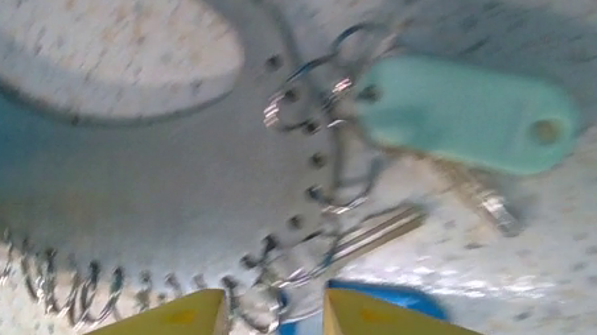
In the image, which direction should the keys seen at <370, 231> be nudged to increase its distance from the mint-green tag seen at <464, 114>, right or left? -> Left.
From the camera's view, to catch the keys seen at <370, 231> before it topples sideways into the mint-green tag seen at <464, 114>, put the support on its left or right side? -> Right.
Suppose the photo is turned upside down. Does the mint-green tag seen at <464, 114> end up nearer the bottom than the keys seen at <370, 231>? -> Yes.
